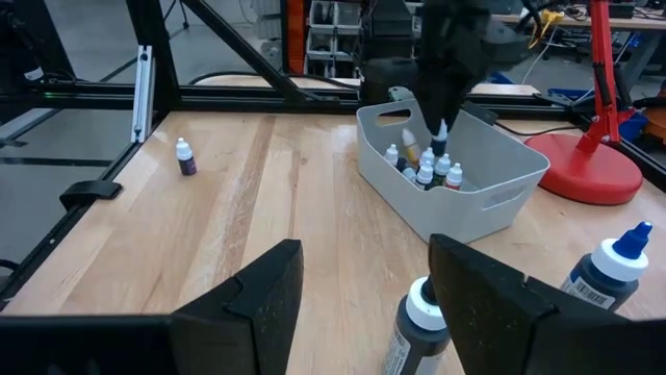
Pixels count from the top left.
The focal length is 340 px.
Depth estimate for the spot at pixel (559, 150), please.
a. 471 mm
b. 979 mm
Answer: a
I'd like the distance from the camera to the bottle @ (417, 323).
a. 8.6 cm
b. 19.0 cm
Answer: b
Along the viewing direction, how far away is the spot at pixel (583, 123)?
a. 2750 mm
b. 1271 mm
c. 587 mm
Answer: c
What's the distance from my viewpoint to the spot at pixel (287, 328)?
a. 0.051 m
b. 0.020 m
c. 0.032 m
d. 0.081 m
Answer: d
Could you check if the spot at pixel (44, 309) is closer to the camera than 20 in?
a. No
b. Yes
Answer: b
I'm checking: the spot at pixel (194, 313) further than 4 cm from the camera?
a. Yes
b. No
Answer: a
